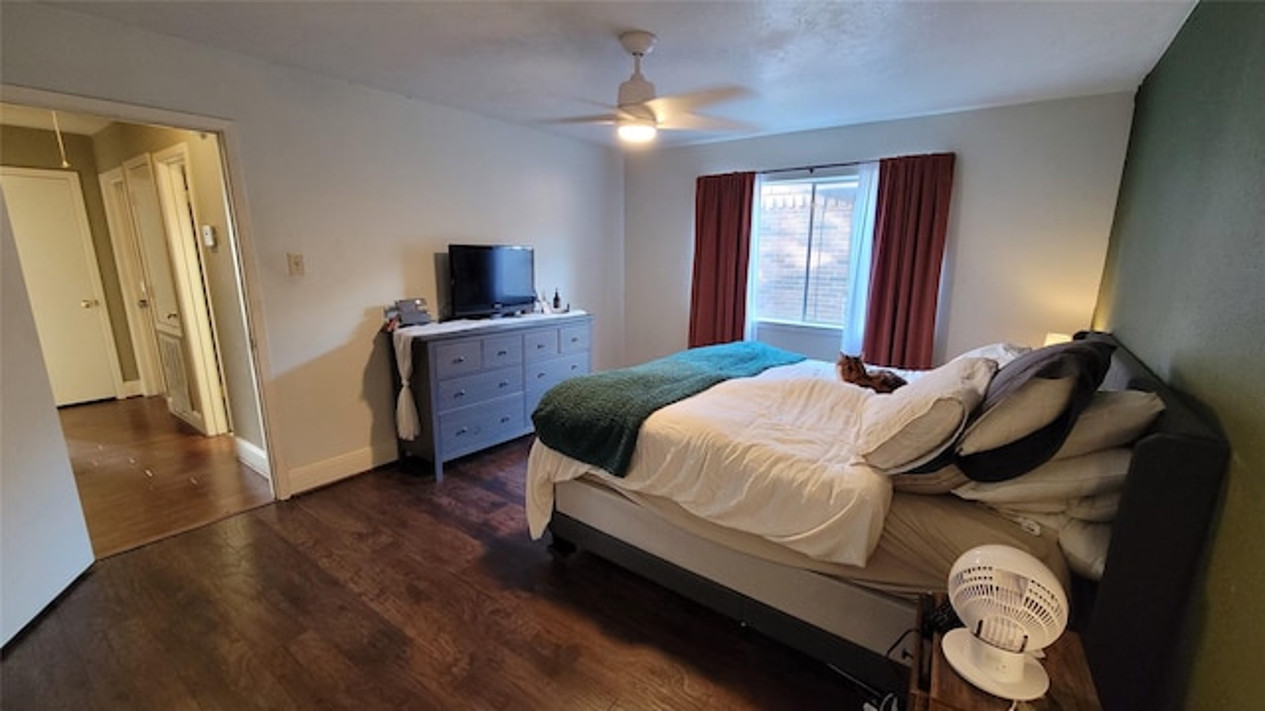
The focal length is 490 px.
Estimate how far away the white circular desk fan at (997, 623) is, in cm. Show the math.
Edge pixels: (1004, 545), (1004, 699)
Actual size ≈ 31.2 cm
Apparent size = 699 - 545 = 154 px
Depth = focal length · actual size / apparent size = 490 · 31.2 / 154 = 99.3 cm
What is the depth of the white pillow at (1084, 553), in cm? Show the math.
Edge pixels: (1087, 522), (1087, 579)
Actual size ≈ 15.3 cm
Apparent size = 579 - 522 = 57 px
Depth = focal length · actual size / apparent size = 490 · 15.3 / 57 = 131.5 cm
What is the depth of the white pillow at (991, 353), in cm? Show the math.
Edge pixels: (950, 362), (1030, 348)
Actual size ≈ 38.5 cm
Apparent size = √((1030 - 950)² + (362 - 348)²) = 81 px
Depth = focal length · actual size / apparent size = 490 · 38.5 / 81 = 232.9 cm
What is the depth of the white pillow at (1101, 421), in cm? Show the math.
Edge pixels: (1052, 460), (1163, 403)
Actual size ≈ 33.6 cm
Apparent size = √((1163 - 1052)² + (460 - 403)²) = 125 px
Depth = focal length · actual size / apparent size = 490 · 33.6 / 125 = 131.7 cm
